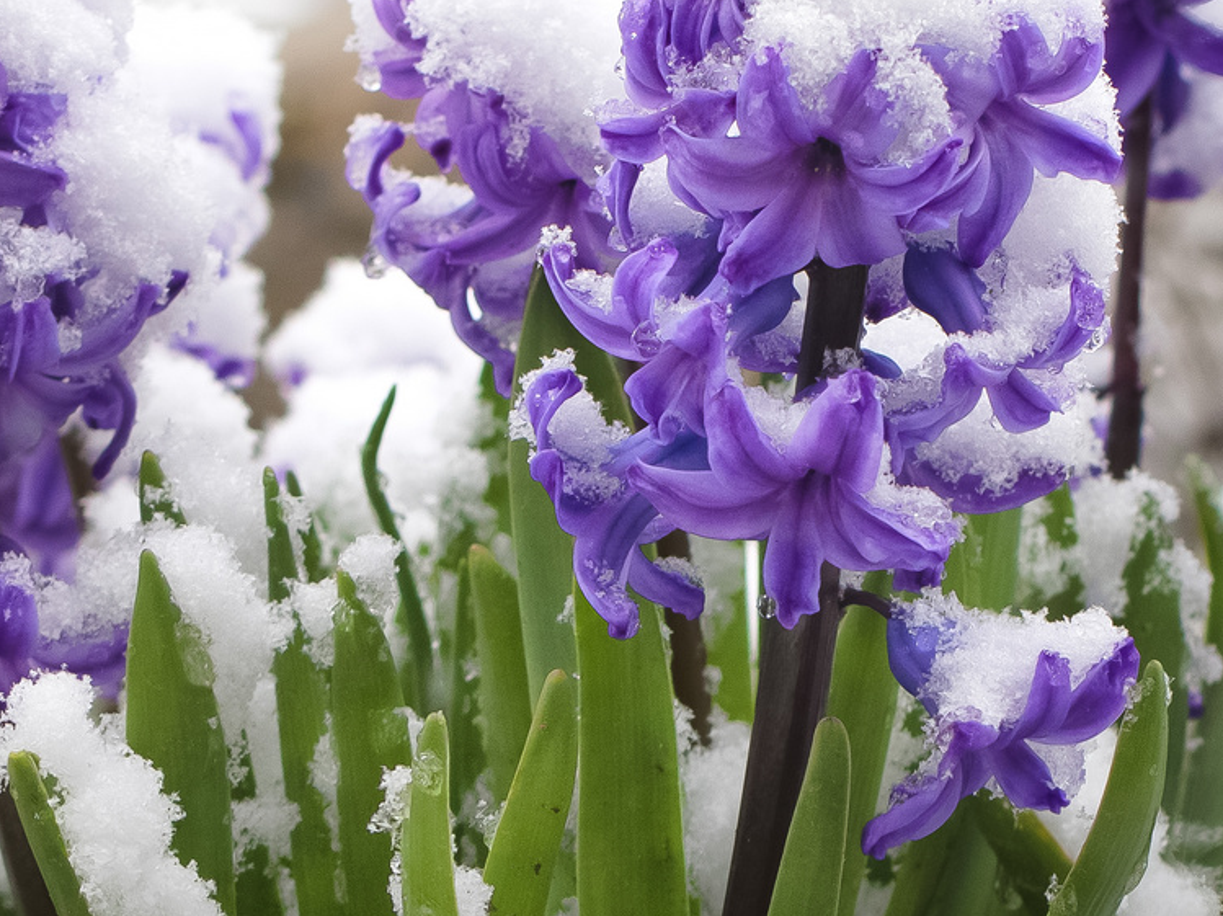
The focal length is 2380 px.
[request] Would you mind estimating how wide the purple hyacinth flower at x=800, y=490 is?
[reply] roughly 1.4 inches
